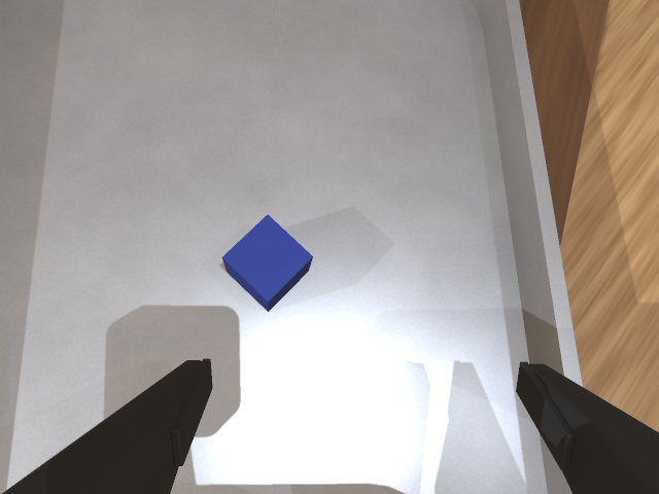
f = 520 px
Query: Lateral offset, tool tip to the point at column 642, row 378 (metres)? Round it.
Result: Right: 0.12 metres
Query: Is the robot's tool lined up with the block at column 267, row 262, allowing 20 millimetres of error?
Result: No
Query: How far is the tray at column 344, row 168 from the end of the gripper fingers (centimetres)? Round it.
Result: 10 centimetres
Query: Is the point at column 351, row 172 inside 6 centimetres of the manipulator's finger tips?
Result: No
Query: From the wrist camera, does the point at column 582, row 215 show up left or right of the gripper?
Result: Right
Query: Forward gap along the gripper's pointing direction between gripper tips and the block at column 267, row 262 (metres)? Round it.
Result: 0.04 metres
